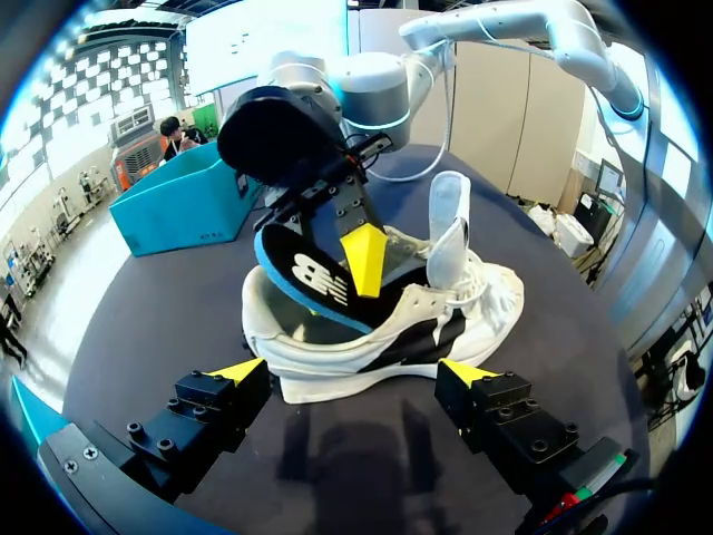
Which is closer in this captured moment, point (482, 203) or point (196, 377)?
point (196, 377)

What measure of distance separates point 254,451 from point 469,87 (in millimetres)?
2422

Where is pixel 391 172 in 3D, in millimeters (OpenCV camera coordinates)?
(101, -275, 597)

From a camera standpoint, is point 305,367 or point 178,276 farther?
point 178,276

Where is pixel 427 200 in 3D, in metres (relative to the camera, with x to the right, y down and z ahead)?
(0.156, -0.156, 0.472)

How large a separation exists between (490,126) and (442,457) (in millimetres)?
2443

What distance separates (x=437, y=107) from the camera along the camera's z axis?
1599 mm

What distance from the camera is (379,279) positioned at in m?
0.138

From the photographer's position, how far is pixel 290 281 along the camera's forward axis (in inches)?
4.34

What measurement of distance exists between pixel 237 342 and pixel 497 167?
260.3cm

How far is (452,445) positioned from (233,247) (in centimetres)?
41.2

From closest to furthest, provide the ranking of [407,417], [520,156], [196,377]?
1. [196,377]
2. [407,417]
3. [520,156]

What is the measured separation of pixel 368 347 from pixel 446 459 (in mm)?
133

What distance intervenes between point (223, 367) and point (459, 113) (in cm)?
232.9

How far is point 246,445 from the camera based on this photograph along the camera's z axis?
0.155 metres

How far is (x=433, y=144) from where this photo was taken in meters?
1.868

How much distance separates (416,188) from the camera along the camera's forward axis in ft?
1.685

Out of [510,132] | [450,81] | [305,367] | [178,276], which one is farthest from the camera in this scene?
[510,132]

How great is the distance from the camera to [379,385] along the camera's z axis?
0.204 m

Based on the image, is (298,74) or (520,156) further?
(520,156)

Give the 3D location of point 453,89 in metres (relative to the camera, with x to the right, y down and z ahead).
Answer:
(0.858, -1.583, 1.439)

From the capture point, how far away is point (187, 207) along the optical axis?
31.7cm

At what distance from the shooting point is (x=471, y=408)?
69 mm
